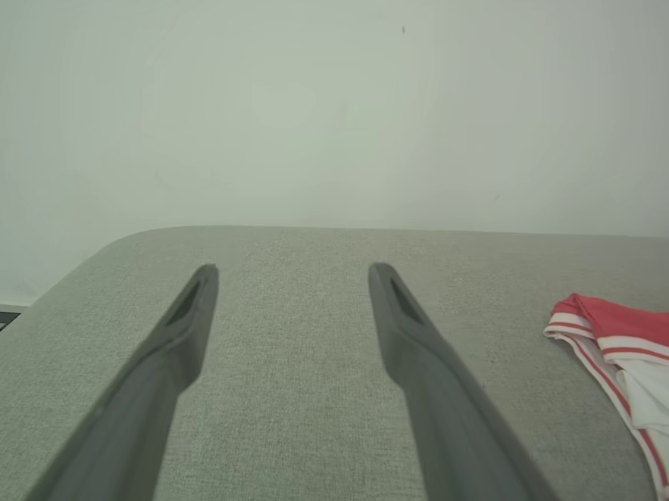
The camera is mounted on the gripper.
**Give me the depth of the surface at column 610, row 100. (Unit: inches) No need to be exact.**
In camera coordinates, the surface at column 610, row 100 has a depth of 24 in.

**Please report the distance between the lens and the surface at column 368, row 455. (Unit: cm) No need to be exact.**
Measured from the camera, the surface at column 368, row 455 is 21 cm away.

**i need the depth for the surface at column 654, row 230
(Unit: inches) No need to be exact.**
The depth of the surface at column 654, row 230 is 28 in.

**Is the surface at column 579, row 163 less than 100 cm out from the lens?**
yep

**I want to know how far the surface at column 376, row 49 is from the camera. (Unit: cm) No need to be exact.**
The camera sees the surface at column 376, row 49 at a depth of 58 cm.

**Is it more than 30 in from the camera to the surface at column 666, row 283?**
nope

